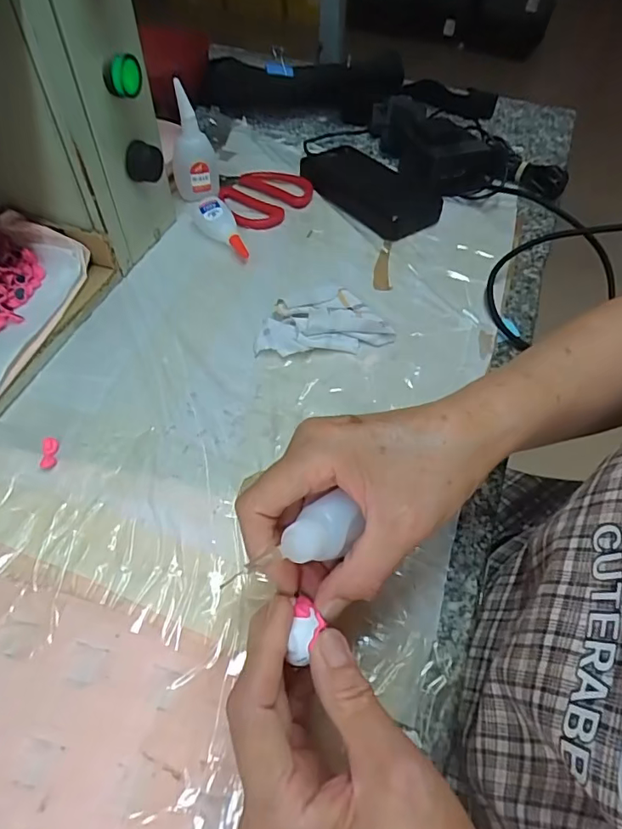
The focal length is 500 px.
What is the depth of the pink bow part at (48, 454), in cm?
34.1
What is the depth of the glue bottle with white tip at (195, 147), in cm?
49.4
